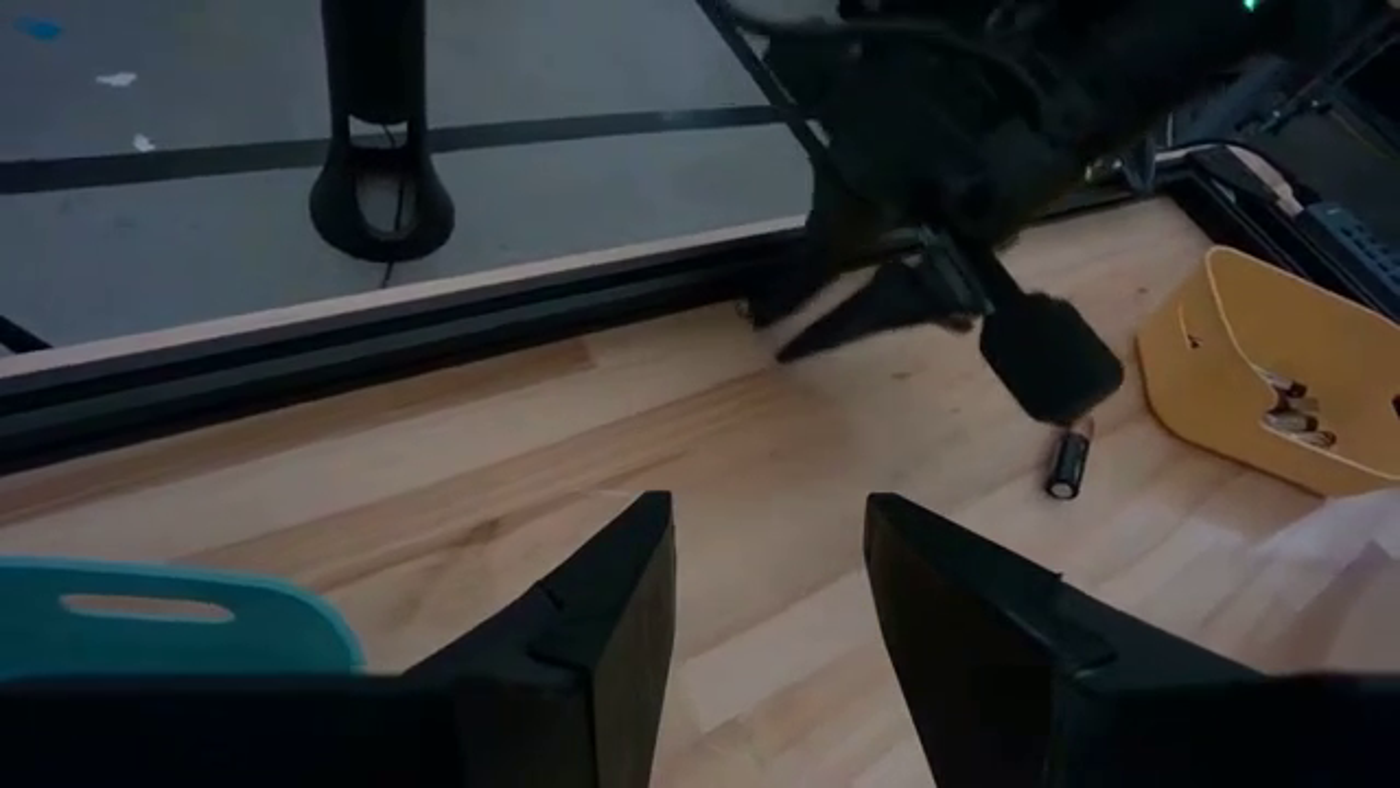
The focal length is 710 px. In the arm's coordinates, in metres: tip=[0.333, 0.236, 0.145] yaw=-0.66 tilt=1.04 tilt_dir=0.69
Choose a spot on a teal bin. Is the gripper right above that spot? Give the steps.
Teal bin: at (154, 620)
Where the gripper would land: (576, 723)
Offset right in the picture ≈ -0.108 m
Offset up in the picture ≈ 0.006 m
Picture right, in the arm's axes = (cos(yaw), sin(yaw)) = (cos(-0.66), sin(-0.66)) = (0.790, -0.613)
Picture up, in the arm's axes = (-sin(yaw), cos(yaw)) = (0.613, 0.790)
Move = offset right × picture right + offset up × picture up = -0.108 × (0.790, -0.613) + 0.006 × (0.613, 0.790) = (-0.082, 0.071) m
Goal = tip + move = (0.333, 0.236) + (-0.082, 0.071) = (0.251, 0.307) m
Distance to move = √((-0.082)² + 0.071²) = 0.108 m
Lined up (within 0.02 m)? 0.108 ≥ 0.02, so no
